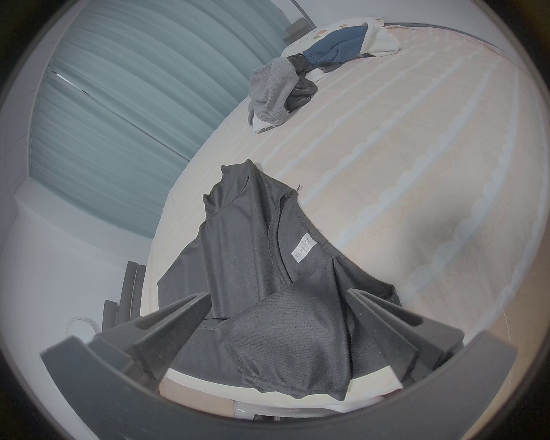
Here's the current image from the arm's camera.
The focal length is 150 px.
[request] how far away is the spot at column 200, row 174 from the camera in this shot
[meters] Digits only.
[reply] 0.652
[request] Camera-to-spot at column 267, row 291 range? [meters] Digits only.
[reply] 0.166
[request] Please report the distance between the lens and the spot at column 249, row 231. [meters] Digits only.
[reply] 0.239
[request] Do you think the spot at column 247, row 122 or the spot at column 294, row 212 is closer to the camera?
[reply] spot at column 294, row 212
